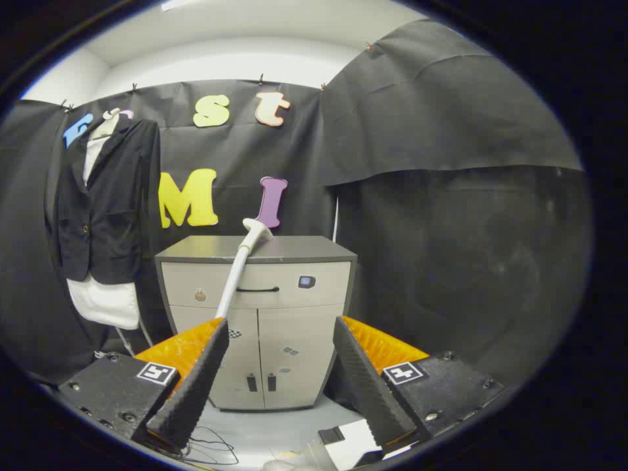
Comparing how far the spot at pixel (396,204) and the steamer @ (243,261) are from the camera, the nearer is the steamer @ (243,261).
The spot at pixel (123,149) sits 403 millimeters from the camera.
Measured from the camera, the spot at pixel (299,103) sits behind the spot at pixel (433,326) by 497 millimeters.
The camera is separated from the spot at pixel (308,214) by 1089 millimeters.
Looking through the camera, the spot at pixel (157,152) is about 492 millimeters away.
